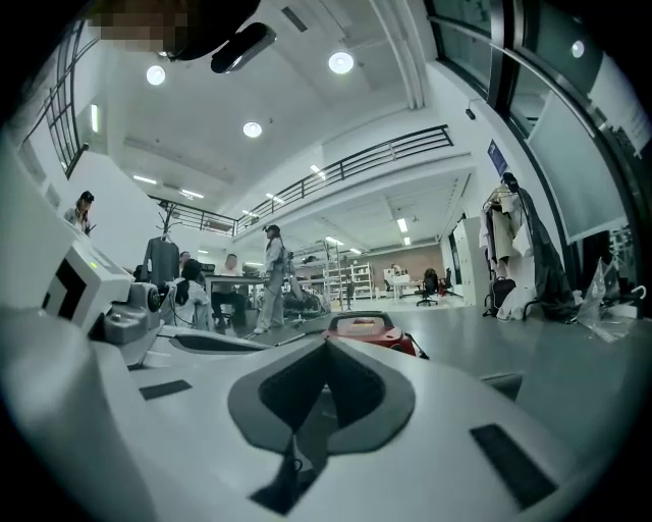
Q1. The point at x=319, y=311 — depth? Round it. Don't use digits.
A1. two hundred seventy-nine centimetres

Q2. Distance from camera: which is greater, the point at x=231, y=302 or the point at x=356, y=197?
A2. the point at x=356, y=197

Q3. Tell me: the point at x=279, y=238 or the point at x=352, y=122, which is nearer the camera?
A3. the point at x=279, y=238

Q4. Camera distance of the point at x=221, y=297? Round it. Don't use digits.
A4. two hundred twenty-one centimetres

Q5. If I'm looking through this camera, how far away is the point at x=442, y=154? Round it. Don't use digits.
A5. two hundred eleven centimetres

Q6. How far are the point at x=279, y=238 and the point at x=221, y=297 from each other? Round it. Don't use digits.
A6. one hundred forty centimetres

